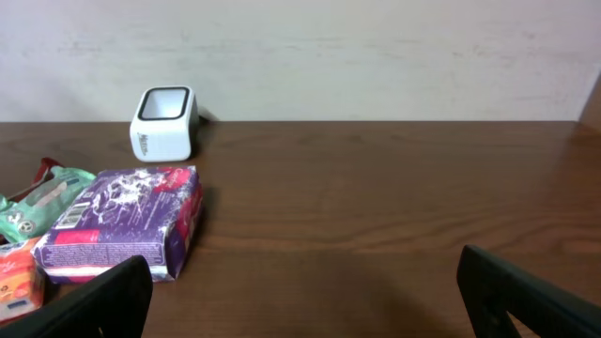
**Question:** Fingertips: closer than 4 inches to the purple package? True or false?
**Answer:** False

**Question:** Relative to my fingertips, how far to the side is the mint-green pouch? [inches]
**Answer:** 11.1 inches left

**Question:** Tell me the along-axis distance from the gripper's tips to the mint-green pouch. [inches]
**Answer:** 7.6 inches

